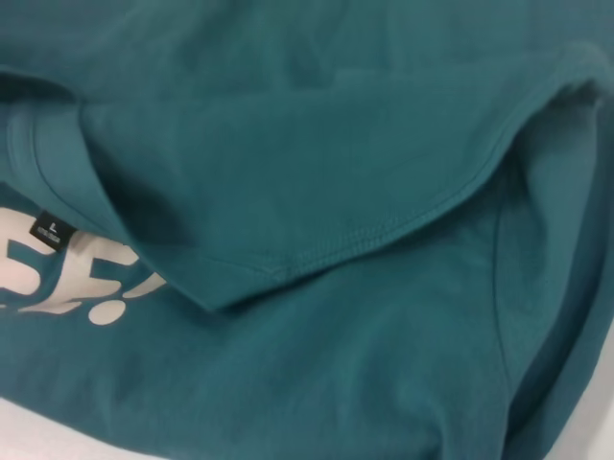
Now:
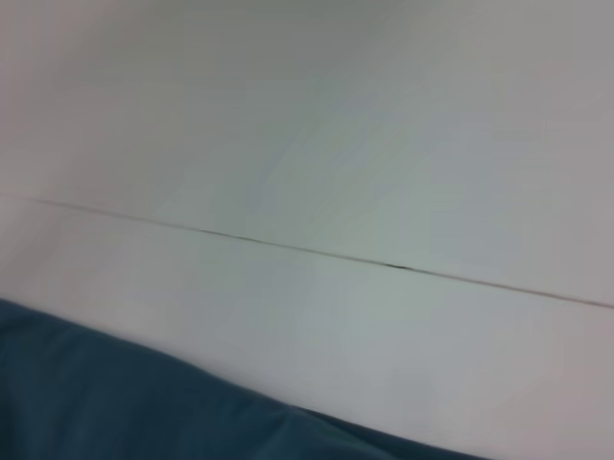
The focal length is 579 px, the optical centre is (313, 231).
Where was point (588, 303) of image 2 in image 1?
out of view
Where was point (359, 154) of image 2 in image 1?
out of view
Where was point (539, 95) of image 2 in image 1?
out of view
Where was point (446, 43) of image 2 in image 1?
out of view
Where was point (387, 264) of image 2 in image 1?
out of view
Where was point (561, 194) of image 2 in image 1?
out of view
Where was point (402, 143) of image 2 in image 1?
out of view
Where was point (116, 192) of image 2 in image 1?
out of view
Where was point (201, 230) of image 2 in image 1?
out of view
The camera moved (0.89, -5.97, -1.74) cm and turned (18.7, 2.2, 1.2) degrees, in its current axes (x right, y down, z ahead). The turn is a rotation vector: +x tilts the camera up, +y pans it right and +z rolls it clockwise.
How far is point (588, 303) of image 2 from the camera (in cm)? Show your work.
Same point in image 1: out of view, so can't triangulate
Depth by eye ~ 33.4 cm
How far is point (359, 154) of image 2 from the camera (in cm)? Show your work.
Same point in image 1: out of view, so can't triangulate
Depth by eye ~ 46.5 cm
